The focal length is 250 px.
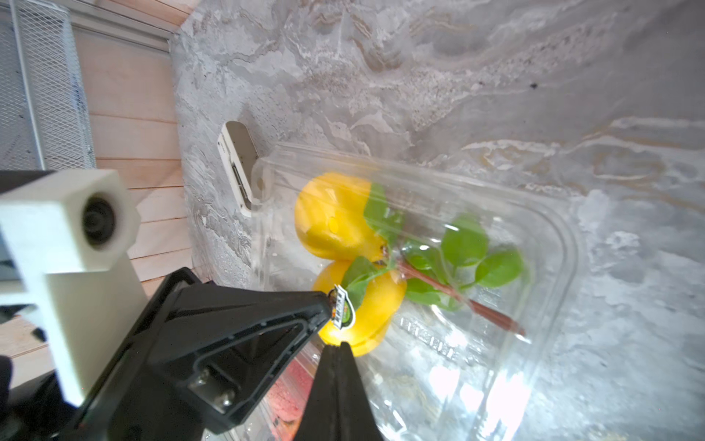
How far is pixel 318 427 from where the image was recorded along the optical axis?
0.199 ft

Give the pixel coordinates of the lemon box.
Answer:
(557,232)

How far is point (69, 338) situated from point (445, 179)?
0.192m

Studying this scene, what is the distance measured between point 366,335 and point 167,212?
556 millimetres

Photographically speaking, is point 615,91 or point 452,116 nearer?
point 615,91

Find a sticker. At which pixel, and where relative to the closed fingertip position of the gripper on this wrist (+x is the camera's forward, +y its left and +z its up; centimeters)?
(342,311), offset (2.9, -0.1, 0.6)

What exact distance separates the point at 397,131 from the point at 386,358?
0.169 metres

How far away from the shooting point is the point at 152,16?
417 millimetres

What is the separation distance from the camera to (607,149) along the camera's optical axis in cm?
10.6

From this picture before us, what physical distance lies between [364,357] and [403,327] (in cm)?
5.7

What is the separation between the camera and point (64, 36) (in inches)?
13.17

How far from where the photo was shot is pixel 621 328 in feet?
0.362

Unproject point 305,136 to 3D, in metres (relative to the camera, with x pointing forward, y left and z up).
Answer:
(0.238, 0.032, 0.073)

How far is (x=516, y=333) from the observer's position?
13.9 cm

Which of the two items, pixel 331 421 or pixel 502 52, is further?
pixel 502 52

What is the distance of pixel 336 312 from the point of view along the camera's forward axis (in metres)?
0.127

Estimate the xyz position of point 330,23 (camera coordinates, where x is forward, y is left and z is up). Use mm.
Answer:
(199, 6, 146)

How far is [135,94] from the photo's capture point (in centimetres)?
47.1

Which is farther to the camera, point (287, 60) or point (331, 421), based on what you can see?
point (287, 60)
